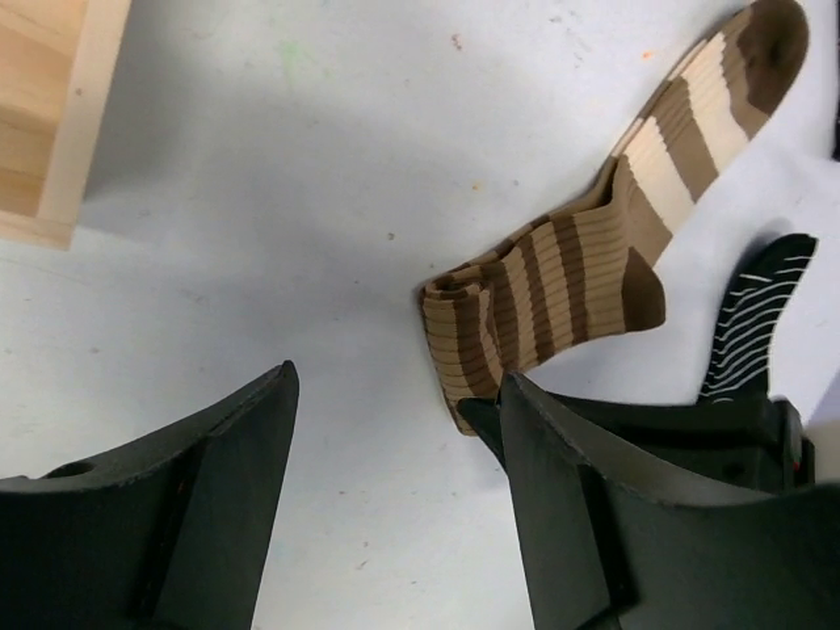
Suppose you drive the end effector forward by 20 centimetres. Would you still come up short of the long brown-and-cream striped sock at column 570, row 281?
a) No b) Yes
a
Align with the wooden tray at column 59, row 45: left or right?
a) left b) right
a
Which way is the long brown-and-cream striped sock from the fingertips, left or right, and how far?
a) 8.0 centimetres right b) 8.0 centimetres left
a
